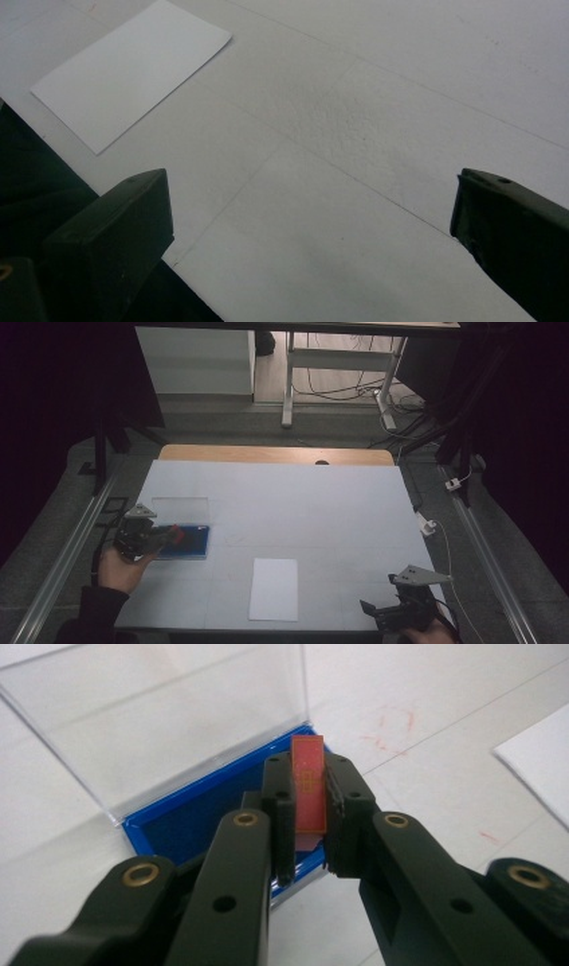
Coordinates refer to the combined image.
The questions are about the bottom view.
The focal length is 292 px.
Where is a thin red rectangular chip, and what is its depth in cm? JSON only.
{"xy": [309, 786], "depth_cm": 10.5}
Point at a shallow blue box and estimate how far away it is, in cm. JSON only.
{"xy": [203, 811], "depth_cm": 17.1}
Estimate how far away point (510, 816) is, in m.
0.204
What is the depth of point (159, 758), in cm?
19.8
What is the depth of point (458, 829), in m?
0.197
